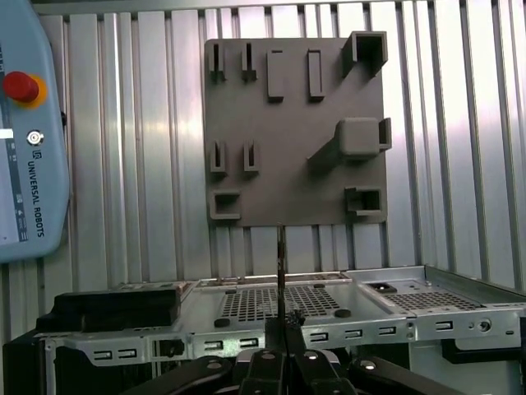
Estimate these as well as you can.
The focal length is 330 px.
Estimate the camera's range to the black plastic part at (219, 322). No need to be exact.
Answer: 8 in
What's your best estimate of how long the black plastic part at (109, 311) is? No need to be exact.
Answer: 4 in
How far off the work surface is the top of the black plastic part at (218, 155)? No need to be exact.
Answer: 1 in
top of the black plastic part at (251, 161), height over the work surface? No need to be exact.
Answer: 1 in
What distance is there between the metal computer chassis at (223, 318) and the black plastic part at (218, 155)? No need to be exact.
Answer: 7 in
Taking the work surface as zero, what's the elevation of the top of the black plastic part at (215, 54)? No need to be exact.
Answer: 1 in
